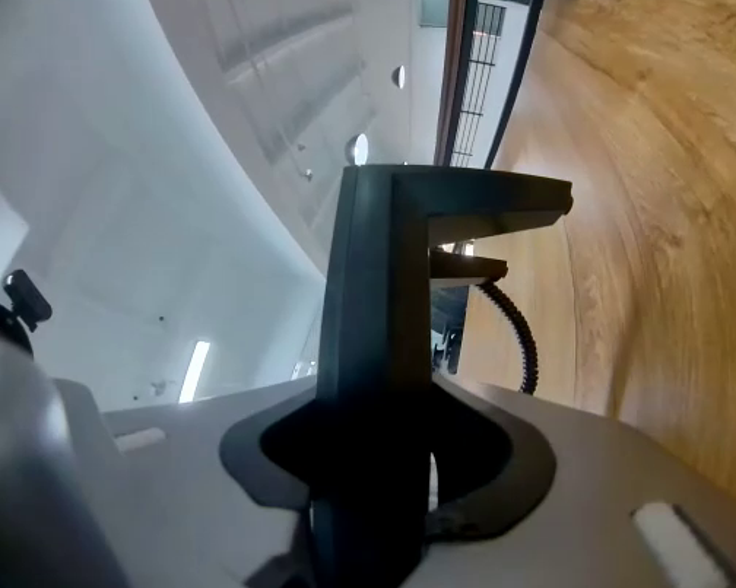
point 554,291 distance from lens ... 9.6 inches
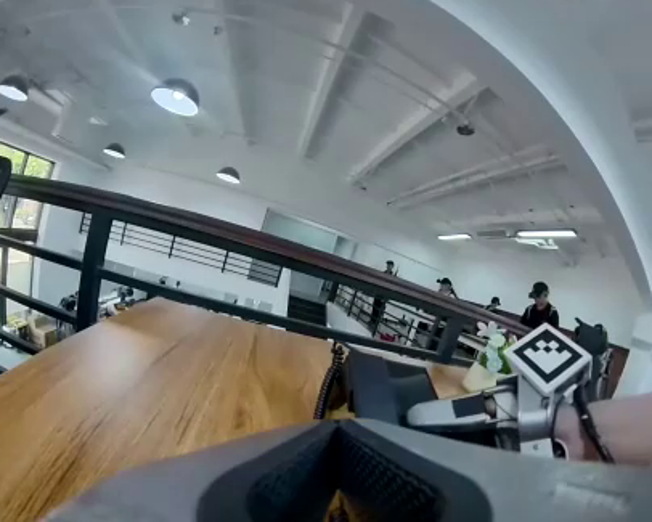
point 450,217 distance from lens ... 226.7 inches
